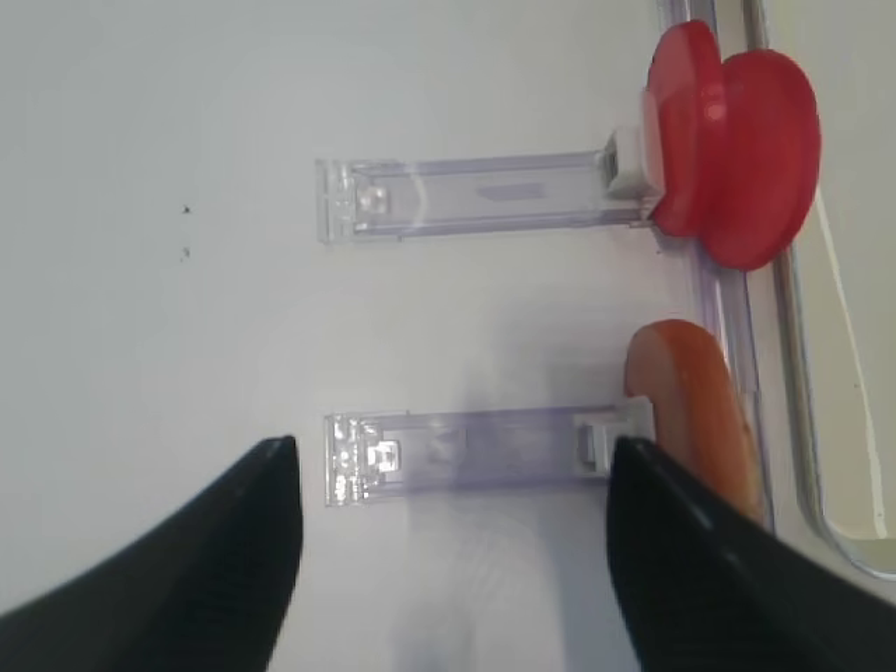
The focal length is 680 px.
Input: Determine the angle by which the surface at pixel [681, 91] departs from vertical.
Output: Roughly 7 degrees.
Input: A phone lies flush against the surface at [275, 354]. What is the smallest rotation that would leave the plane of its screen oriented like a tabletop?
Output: Roughly 0 degrees.
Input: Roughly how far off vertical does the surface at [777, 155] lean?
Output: Roughly 30 degrees.
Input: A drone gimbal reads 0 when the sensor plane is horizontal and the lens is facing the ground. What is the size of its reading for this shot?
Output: Roughly 6 degrees.
